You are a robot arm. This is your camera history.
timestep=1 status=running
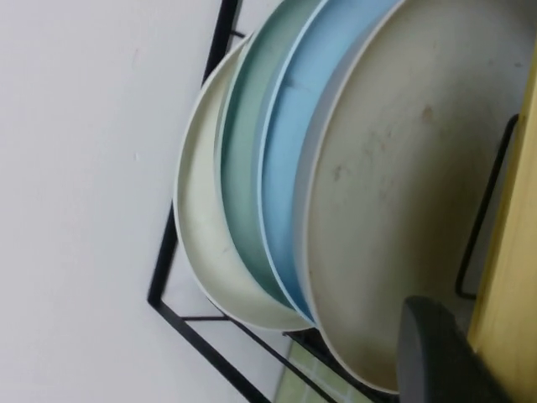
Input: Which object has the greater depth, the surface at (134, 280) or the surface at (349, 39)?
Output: surface at (134, 280)
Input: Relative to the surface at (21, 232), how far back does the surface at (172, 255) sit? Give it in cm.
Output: 7.2
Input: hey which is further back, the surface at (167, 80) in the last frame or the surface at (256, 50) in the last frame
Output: surface at (167, 80) in the last frame
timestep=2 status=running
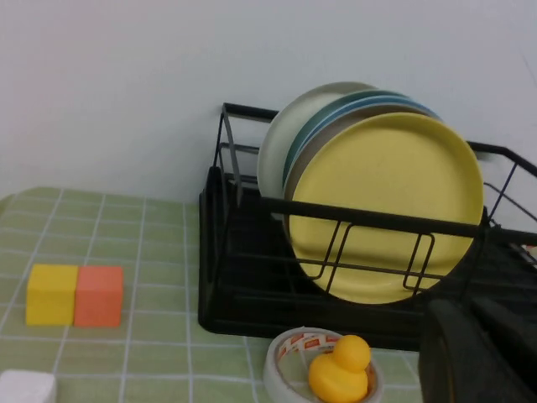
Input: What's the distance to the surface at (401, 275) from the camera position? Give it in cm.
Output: 51.8
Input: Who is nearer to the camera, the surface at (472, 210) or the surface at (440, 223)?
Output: surface at (440, 223)
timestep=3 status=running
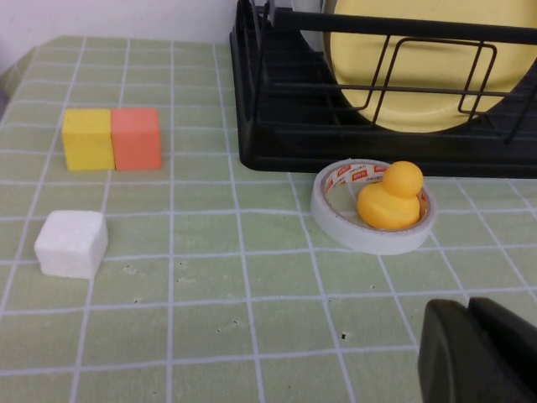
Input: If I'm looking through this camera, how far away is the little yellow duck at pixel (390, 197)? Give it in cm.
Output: 38.5
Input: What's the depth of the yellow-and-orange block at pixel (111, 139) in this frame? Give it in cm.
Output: 40.6
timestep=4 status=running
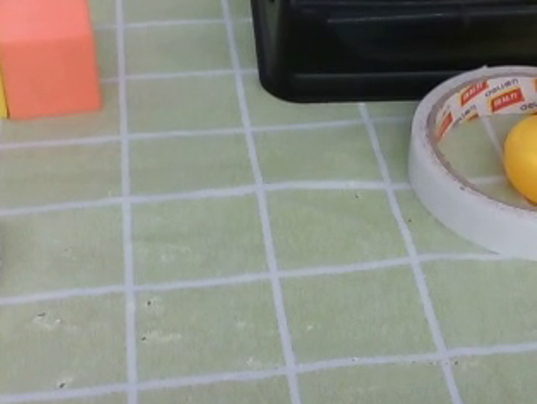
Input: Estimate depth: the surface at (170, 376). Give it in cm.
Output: 32.9
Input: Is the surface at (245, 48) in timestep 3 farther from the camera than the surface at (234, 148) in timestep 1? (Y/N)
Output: Y
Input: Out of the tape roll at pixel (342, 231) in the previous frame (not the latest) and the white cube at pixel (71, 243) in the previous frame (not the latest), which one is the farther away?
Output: tape roll
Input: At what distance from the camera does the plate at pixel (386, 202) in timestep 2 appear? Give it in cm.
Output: 52.7
